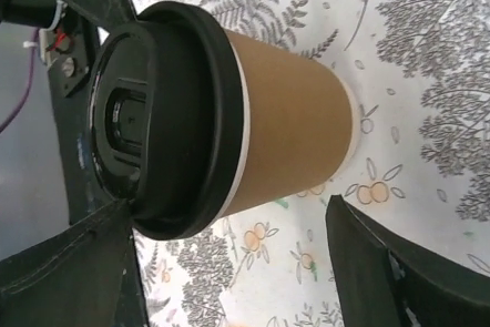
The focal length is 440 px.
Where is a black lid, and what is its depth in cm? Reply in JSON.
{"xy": [167, 125], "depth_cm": 13.0}
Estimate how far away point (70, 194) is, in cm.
46.8
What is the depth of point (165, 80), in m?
0.131
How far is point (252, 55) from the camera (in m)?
0.153
